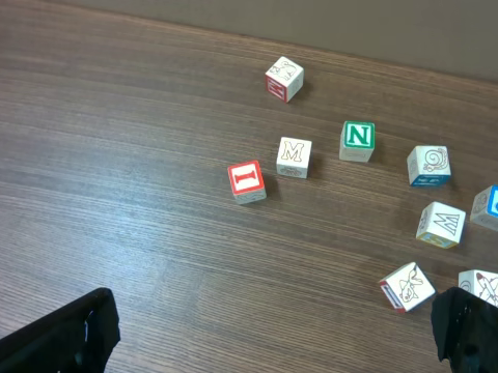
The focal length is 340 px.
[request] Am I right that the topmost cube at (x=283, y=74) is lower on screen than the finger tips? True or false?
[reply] False.
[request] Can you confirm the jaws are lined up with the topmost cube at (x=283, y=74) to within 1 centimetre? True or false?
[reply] false
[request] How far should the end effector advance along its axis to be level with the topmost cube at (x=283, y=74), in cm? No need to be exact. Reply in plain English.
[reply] 31 centimetres.
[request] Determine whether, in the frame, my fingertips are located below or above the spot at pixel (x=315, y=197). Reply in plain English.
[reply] In the frame, the fingertips are below the spot at pixel (x=315, y=197).
